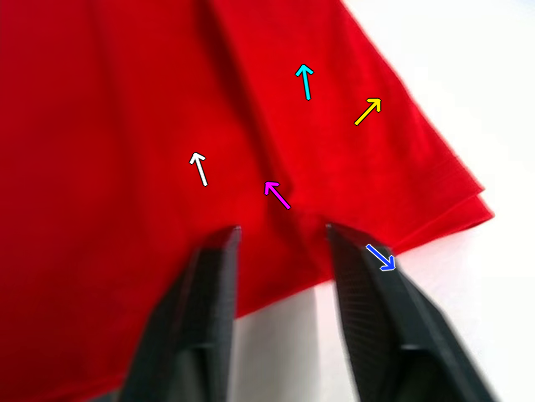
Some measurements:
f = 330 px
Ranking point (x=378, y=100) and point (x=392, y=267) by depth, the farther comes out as point (x=378, y=100).
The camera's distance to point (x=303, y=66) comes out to 5.9 inches.
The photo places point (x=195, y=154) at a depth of 4.6 inches.
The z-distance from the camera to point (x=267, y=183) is 4.4 inches.
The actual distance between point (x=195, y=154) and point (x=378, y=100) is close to 3.2 inches.
